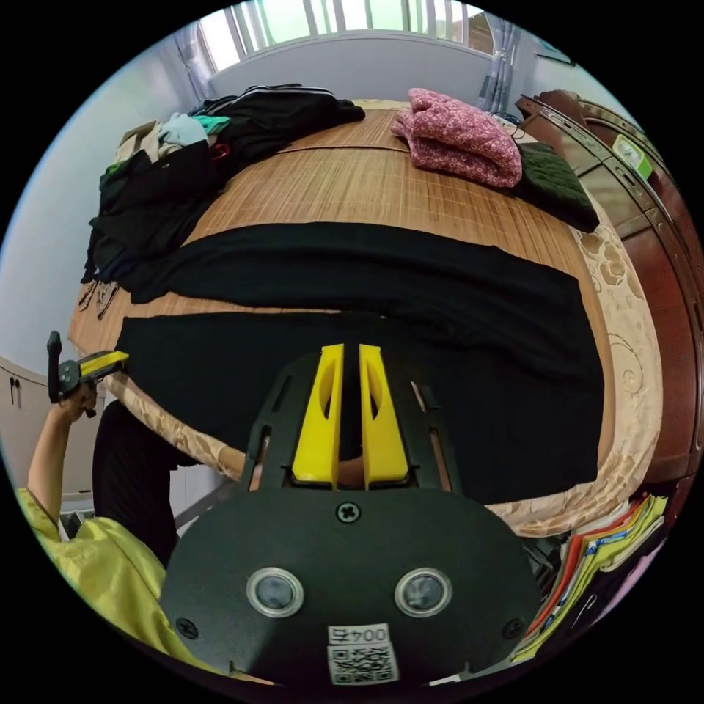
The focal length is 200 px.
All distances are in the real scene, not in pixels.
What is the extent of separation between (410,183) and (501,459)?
586 mm

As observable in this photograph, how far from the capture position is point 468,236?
33.1cm

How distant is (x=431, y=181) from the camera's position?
38.1 cm

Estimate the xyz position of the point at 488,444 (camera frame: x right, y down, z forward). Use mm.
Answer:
(183, 121, 229)

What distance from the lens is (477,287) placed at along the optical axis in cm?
28.3

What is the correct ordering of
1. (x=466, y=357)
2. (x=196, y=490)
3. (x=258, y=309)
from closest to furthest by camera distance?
(x=466, y=357)
(x=258, y=309)
(x=196, y=490)

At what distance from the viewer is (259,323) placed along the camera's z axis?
30.0 cm

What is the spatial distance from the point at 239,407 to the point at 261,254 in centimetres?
27.3

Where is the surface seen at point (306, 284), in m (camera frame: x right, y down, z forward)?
(-0.077, -0.112, 0.306)

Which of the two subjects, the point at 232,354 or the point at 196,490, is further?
the point at 196,490

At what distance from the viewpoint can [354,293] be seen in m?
0.28

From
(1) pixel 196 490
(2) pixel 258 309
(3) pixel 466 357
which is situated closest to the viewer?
(3) pixel 466 357

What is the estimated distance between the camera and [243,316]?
1.007 feet

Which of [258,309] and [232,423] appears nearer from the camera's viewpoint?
[232,423]

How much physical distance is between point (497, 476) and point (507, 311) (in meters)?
0.25

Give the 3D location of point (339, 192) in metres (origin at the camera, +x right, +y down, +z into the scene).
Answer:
(-0.036, -0.371, 0.379)

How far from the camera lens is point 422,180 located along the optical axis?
1.254ft

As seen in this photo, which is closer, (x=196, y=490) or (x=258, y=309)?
(x=258, y=309)

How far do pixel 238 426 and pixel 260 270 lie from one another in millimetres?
264

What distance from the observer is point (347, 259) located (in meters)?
0.31

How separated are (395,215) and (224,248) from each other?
1.190 ft

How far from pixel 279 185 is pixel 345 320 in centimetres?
46.0

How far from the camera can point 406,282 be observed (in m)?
0.29
